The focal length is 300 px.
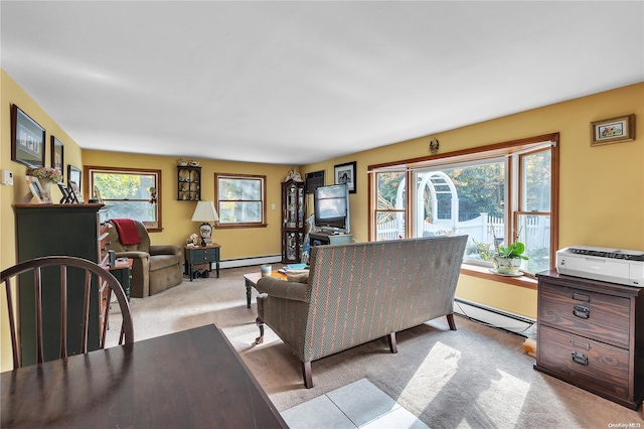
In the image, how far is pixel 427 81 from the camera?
2195 millimetres

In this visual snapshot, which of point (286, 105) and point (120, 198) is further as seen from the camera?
point (120, 198)

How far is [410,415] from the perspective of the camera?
181cm

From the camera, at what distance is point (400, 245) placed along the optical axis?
2.38m

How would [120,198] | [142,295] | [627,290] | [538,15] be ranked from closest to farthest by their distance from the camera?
[538,15] → [627,290] → [142,295] → [120,198]

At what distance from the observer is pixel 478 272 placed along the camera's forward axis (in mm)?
3299

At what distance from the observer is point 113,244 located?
4.37m

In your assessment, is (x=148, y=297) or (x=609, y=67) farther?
(x=148, y=297)

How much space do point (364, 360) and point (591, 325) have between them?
1599 millimetres

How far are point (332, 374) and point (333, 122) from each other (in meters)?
2.42

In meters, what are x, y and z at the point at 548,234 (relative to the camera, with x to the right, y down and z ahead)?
(2.13, 0.18, 2.82)

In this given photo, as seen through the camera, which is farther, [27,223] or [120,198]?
[120,198]

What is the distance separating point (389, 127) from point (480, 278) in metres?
1.96

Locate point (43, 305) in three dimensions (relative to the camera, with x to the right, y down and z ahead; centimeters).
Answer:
(-190, 62, 206)

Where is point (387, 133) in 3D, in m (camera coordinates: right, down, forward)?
(0.82, -1.01, 3.76)

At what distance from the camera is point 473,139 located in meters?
3.36

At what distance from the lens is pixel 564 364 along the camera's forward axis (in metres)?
2.17

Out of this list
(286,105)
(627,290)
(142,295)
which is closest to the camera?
(627,290)

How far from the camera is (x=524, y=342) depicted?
2635 mm

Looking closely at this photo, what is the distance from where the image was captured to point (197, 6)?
4.52 feet

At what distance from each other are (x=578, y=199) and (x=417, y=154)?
188 cm

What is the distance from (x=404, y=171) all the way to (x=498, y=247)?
1683mm

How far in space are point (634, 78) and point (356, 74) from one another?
1982mm
